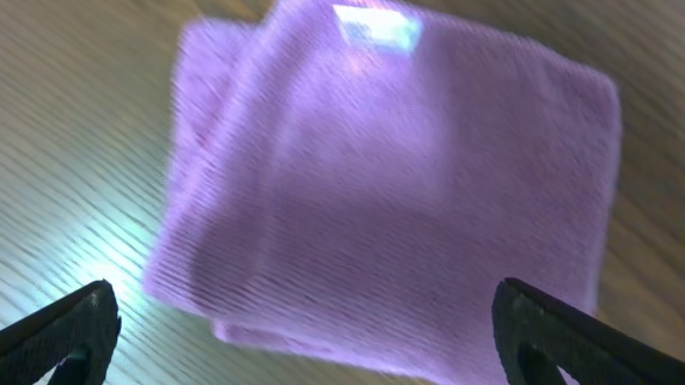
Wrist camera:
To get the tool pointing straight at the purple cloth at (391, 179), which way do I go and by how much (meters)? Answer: 0.037 metres right, then 0.002 metres up.
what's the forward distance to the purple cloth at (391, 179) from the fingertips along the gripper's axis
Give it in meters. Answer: ~0.068 metres.
